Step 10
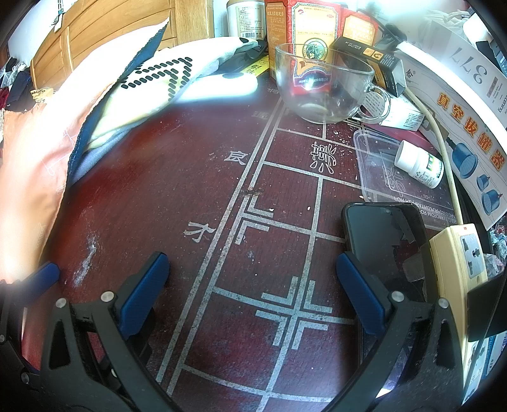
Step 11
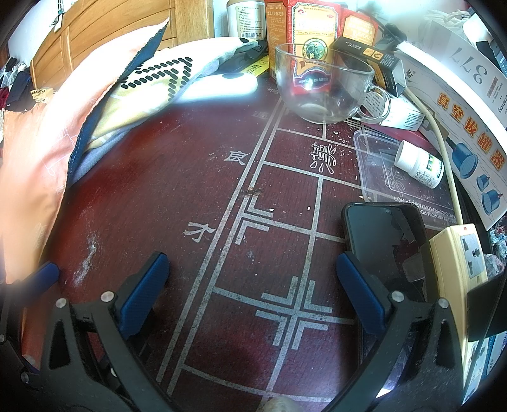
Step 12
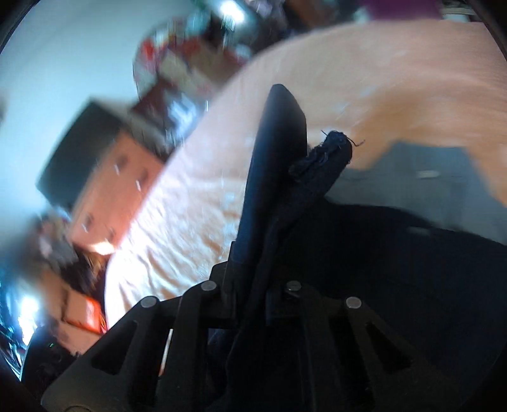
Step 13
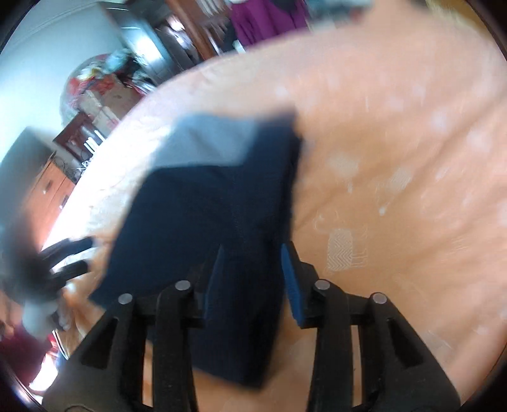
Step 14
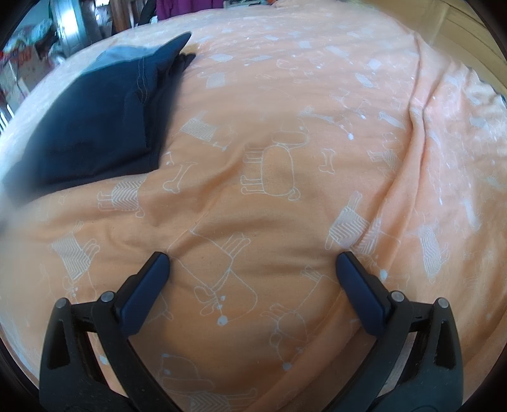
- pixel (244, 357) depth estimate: 7.5 cm
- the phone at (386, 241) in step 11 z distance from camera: 11.1 cm
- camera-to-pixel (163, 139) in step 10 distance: 18.6 cm
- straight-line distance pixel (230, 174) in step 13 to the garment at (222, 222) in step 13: 6.1 cm
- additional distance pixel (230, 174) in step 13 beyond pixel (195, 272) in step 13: 13.8 cm
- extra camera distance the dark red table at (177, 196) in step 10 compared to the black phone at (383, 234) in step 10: 3.1 cm
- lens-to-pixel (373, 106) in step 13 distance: 21.2 cm
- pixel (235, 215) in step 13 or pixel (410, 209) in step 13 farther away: pixel (235, 215) in step 13
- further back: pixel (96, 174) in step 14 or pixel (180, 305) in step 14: pixel (96, 174) in step 14
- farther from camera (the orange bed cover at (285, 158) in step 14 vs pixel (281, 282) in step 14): the orange bed cover at (285, 158) in step 14
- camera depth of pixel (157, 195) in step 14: 10.4 cm
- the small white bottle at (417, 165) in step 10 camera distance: 14.3 cm
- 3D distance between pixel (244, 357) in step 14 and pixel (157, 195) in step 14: 9.9 cm
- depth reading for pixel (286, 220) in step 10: 13.3 cm
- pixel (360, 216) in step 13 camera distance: 15.1 cm
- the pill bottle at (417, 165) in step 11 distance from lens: 14.3 cm
